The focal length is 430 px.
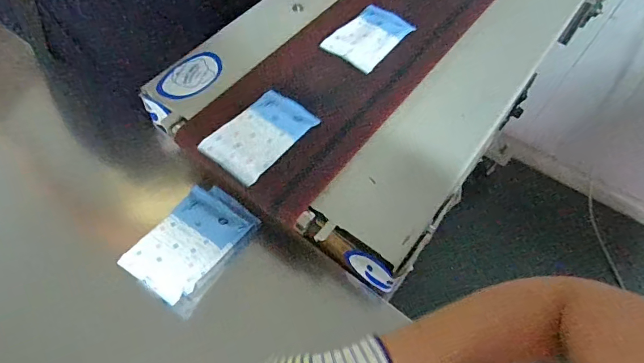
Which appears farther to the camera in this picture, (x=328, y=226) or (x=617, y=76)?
(x=617, y=76)

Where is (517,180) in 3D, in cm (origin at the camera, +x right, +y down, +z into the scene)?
(66.2, -0.2, 145.1)

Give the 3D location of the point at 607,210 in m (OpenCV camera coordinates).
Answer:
(1.099, 0.111, 1.656)

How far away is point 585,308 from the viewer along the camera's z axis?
1.161 ft

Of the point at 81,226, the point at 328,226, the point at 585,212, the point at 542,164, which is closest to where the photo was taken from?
the point at 328,226

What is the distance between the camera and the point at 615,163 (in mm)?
1470

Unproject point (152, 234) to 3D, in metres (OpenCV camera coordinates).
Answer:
(-0.203, 0.064, 0.509)

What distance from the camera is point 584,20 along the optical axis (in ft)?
3.23

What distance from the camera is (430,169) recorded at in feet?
1.70

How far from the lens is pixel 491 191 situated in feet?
4.84

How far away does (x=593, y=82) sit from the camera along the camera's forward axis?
1289mm

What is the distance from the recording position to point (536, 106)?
4.894 ft

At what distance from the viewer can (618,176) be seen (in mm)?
1506

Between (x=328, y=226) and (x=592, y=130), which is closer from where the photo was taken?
(x=328, y=226)

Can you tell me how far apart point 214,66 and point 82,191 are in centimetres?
55.8

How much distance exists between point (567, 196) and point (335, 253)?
1139mm

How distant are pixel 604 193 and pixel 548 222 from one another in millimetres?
368

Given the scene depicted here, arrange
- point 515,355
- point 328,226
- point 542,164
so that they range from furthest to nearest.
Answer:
point 542,164, point 328,226, point 515,355

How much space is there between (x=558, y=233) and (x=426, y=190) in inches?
44.01

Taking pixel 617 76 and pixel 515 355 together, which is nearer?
pixel 515 355

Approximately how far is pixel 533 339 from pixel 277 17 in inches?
22.37

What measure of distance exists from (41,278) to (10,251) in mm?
82

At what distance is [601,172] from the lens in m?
1.54
